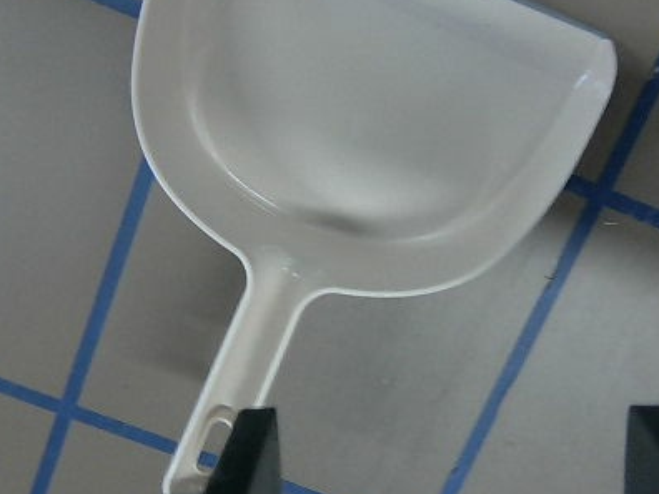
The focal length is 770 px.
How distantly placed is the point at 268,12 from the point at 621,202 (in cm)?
23.1

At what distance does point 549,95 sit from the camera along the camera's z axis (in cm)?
41.9

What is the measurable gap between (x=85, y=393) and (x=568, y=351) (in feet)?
0.99

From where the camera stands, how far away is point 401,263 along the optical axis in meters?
0.45

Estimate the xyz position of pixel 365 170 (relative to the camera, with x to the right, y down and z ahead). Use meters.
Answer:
(0.021, -0.044, 0.439)

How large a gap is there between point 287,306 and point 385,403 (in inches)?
3.69

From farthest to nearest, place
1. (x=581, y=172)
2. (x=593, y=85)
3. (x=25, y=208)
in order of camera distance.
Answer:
1. (x=25, y=208)
2. (x=581, y=172)
3. (x=593, y=85)

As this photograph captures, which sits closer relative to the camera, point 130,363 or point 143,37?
point 143,37

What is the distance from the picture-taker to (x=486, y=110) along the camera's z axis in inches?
16.73

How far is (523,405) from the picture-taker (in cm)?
47.4

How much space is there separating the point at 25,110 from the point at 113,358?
0.515ft

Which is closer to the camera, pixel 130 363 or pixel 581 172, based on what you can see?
pixel 581 172

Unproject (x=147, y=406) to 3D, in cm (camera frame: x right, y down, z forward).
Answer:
(-11.3, 10.0, 49.3)

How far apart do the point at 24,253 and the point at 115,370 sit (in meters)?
0.09

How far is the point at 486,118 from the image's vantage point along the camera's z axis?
16.77 inches

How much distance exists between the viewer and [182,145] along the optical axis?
43.6 cm

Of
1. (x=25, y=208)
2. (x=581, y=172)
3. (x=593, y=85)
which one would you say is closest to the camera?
(x=593, y=85)

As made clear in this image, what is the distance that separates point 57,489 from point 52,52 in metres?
0.27

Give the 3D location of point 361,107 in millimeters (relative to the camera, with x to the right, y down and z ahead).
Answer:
(18, -78, 431)

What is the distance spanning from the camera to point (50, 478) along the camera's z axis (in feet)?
1.66

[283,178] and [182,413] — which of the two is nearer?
[283,178]

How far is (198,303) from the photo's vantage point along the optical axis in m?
0.48

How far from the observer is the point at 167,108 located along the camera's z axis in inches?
17.02
